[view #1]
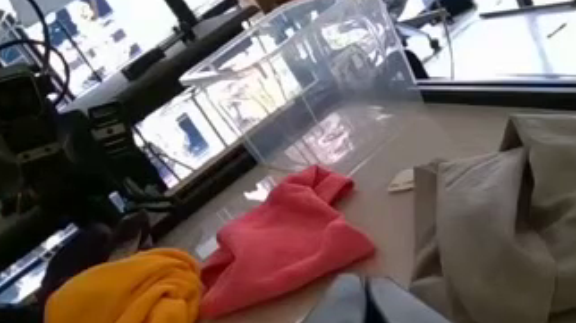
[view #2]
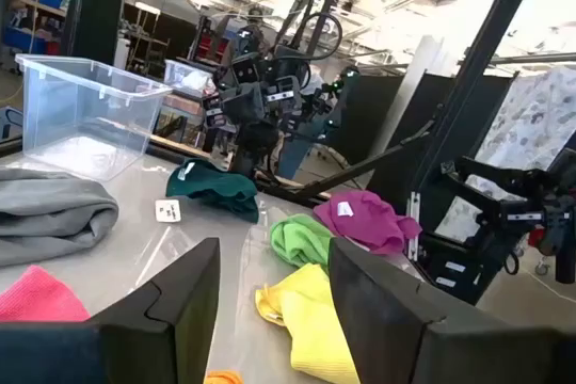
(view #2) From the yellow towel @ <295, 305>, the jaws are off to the left as seen in the photo.
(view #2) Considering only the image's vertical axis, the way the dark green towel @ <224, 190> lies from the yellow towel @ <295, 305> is up.
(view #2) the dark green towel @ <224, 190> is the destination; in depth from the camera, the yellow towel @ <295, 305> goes farther
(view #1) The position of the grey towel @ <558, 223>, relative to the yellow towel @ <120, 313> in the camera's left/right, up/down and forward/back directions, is 29.3 centimetres right, 8.2 centimetres up and 17.6 centimetres back.
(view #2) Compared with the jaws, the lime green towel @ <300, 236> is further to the right in the image.
